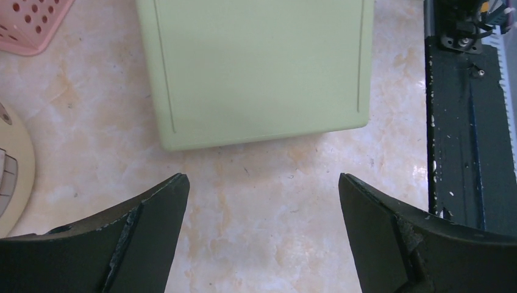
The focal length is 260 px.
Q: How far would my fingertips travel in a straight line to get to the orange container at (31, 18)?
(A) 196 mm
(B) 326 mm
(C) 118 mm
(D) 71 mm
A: B
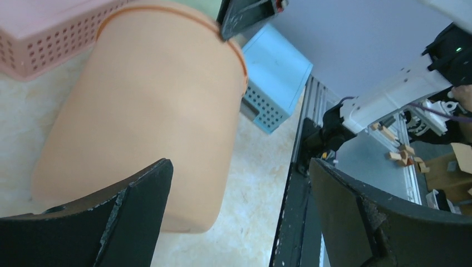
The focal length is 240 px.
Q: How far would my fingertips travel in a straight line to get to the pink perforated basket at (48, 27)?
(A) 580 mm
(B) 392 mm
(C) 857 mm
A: B
